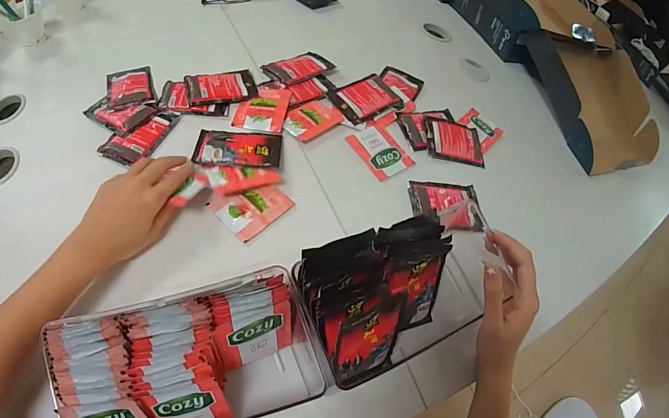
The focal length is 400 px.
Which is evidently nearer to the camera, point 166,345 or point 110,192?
point 166,345

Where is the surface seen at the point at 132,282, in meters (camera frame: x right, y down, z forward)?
(-0.192, 0.073, 0.339)

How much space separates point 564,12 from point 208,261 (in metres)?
1.04

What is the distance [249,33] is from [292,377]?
1.744 ft

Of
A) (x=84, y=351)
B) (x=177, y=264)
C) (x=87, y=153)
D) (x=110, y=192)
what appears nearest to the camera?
(x=84, y=351)

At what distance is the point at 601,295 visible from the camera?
134.0 cm

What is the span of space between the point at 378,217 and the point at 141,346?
0.29m

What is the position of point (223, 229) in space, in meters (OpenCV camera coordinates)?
(-0.115, 0.022, 0.398)

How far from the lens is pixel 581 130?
589mm

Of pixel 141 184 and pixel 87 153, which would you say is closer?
pixel 141 184

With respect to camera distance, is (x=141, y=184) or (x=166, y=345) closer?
(x=166, y=345)

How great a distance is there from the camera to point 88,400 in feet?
0.73

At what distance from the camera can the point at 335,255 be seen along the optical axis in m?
0.30

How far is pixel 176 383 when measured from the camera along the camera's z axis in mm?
249

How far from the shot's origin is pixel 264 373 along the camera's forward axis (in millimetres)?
330

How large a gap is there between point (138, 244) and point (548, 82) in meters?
0.73

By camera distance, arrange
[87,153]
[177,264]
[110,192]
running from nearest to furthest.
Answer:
1. [110,192]
2. [177,264]
3. [87,153]

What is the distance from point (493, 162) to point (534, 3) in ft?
2.08

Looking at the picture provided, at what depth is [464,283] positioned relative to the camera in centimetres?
42.3

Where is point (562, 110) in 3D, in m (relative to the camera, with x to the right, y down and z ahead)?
(0.429, -0.175, 0.624)

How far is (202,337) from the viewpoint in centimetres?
26.8

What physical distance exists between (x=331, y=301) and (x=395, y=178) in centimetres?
23.0

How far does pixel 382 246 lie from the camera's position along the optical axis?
32.1cm
